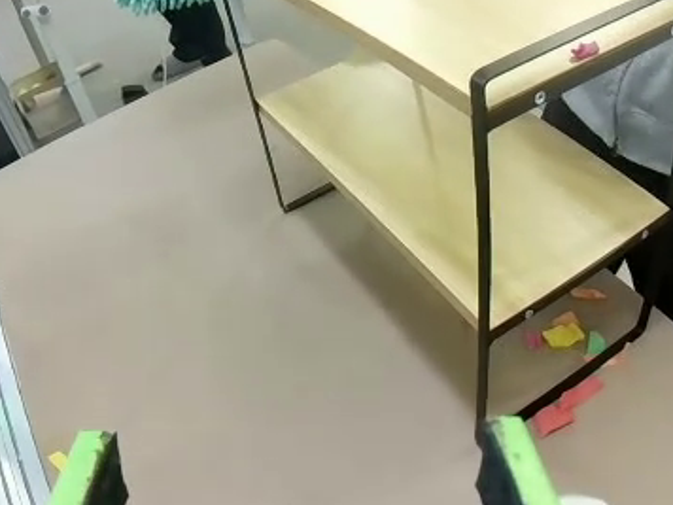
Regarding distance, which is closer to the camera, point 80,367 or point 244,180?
point 80,367

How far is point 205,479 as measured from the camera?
599 millimetres

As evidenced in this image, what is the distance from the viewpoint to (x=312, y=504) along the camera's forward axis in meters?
0.57

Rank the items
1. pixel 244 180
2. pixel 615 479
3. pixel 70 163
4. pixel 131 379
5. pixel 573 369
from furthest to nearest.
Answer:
pixel 70 163 → pixel 244 180 → pixel 131 379 → pixel 573 369 → pixel 615 479

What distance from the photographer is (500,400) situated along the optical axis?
60.9cm

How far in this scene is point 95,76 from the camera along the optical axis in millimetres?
3093

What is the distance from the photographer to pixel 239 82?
1.09 metres

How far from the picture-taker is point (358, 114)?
27.05 inches

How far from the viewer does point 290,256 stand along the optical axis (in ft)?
2.58

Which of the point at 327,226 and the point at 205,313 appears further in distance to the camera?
the point at 327,226

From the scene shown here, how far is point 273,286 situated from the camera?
29.82 inches

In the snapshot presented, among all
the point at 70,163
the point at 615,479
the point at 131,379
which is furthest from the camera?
the point at 70,163

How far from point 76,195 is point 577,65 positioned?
780mm

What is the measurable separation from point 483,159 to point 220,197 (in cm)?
56.6

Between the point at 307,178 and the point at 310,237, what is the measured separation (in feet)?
0.36

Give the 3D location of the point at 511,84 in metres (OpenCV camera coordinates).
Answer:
(0.097, -0.091, 0.358)

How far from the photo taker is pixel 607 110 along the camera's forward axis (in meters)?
0.77

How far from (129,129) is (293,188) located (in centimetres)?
34.9

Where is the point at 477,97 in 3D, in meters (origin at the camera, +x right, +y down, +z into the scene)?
(0.075, -0.080, 0.347)

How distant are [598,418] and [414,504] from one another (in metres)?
0.18

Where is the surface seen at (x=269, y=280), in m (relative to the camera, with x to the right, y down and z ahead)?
(-0.075, 0.032, 0.765)

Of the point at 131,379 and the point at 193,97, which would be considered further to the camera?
the point at 193,97

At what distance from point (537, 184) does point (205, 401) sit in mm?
377
